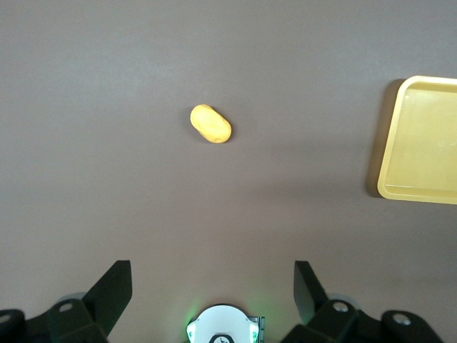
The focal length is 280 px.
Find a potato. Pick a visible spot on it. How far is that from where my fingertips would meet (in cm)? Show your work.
Where the fingertips would meet: pixel (213, 279), depth ≈ 16.4 cm
Potato: pixel (211, 125), depth ≈ 53.9 cm
Ahead = object depth − fingertip depth = 53.9 − 16.4 = 37.5 cm
Right of the fingertips ≈ -2.7 cm
Down from the fingertips ≈ -15.8 cm
Distance = √(ahead² + right² + down²) = √(37.5² + (-2.7)² + (-15.8)²) = 40.8 cm
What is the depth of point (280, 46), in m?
0.553
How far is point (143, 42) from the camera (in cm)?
55.2
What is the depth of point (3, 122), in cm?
59.1
